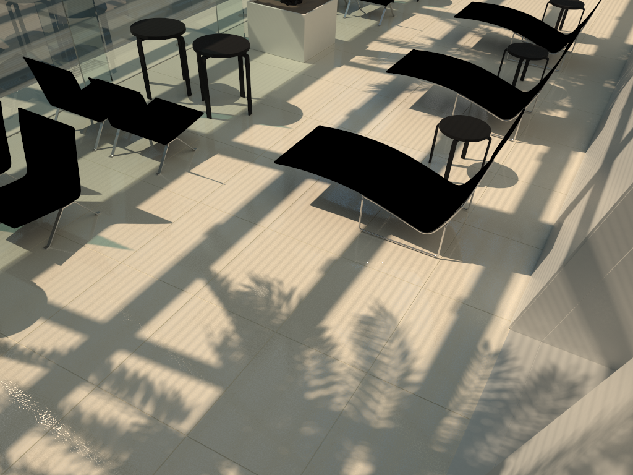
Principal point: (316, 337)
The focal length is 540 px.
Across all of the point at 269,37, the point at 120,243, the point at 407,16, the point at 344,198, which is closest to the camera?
the point at 120,243

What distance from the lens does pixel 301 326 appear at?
441 cm

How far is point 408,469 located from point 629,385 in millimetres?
2030

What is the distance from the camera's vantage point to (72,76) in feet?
18.2

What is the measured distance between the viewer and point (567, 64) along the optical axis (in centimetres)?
848

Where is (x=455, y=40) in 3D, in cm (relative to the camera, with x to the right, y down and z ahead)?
(232, -496, 900)

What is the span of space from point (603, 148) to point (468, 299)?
226cm

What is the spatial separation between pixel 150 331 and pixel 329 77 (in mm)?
5295

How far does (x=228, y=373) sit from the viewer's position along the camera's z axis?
13.3ft

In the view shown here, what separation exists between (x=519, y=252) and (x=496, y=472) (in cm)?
326

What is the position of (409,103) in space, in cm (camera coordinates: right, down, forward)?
(126, -317, 730)

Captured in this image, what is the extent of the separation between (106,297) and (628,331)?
4113 mm

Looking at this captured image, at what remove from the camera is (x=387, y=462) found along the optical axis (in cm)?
360

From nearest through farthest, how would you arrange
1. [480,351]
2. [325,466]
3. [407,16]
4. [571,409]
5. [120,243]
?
[571,409] → [325,466] → [480,351] → [120,243] → [407,16]

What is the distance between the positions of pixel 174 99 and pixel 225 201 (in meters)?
2.52

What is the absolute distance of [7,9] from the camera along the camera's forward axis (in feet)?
18.8

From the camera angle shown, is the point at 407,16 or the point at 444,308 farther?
the point at 407,16

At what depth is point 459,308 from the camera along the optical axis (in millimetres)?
4622

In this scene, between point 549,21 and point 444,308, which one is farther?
point 549,21

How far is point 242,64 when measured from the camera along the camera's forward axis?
6907 mm

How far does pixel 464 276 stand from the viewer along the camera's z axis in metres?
4.91

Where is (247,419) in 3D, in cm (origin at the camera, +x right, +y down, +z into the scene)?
(-48, 57, 378)
